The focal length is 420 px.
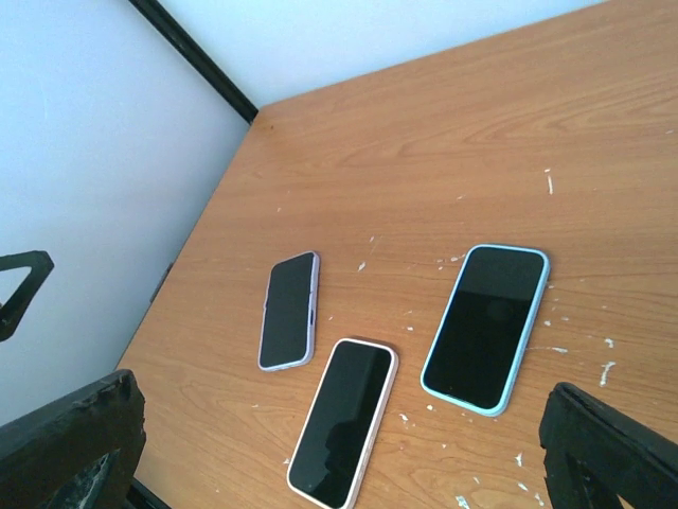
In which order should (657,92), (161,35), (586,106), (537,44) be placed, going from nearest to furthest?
(657,92) < (586,106) < (537,44) < (161,35)

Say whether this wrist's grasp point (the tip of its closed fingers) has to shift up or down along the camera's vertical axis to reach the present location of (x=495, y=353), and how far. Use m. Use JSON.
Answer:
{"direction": "down", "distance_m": 0.051}

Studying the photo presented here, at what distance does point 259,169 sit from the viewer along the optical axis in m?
0.765

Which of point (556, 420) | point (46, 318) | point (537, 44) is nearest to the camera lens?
point (556, 420)

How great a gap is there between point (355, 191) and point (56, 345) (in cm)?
56.0

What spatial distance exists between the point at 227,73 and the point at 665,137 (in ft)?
2.589

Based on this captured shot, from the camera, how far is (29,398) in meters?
0.659

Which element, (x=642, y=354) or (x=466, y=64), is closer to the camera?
(x=642, y=354)

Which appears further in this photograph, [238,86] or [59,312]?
[238,86]

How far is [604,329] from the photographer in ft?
1.044

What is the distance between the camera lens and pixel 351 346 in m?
0.430

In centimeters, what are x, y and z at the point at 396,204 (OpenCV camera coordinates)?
(7.2, -6.0, 51.7)

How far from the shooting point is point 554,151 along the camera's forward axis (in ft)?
1.406

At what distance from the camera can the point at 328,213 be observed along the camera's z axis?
1.908 feet

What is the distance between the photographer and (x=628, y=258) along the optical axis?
1.100 feet

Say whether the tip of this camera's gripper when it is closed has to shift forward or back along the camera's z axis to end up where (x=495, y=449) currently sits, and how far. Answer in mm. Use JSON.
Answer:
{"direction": "forward", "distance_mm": 222}

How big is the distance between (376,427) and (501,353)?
13.0cm

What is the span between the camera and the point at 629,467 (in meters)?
0.066

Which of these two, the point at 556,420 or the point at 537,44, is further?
the point at 537,44

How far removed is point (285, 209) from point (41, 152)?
0.407 meters

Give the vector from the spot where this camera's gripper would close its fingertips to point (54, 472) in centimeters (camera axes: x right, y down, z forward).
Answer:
(-4.9, 0.4, -2.8)

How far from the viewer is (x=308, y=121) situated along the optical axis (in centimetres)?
75.6

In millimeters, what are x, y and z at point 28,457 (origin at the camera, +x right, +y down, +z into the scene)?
(-47, 31, 62)

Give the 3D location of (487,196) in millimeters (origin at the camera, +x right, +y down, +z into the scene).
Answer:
(161, -60, 445)

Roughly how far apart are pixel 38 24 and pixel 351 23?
498mm

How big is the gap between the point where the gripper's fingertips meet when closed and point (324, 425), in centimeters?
33.3

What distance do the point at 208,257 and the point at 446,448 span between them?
50.3 centimetres
